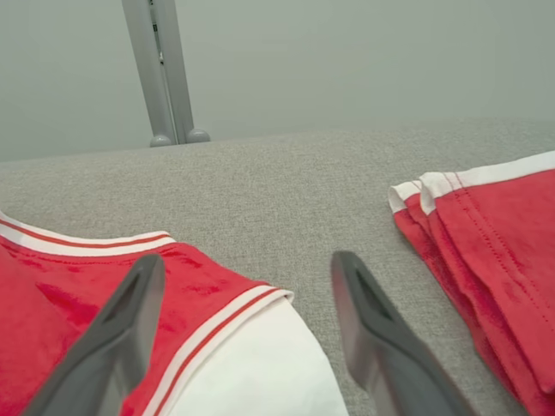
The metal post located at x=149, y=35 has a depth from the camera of 567 mm.
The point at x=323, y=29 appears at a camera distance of 599 mm.
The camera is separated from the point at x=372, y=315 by 89 mm.
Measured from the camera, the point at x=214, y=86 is 627 mm away.
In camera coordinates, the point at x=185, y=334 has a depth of 179 mm.
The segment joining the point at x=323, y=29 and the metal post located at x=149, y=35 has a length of 237 mm.
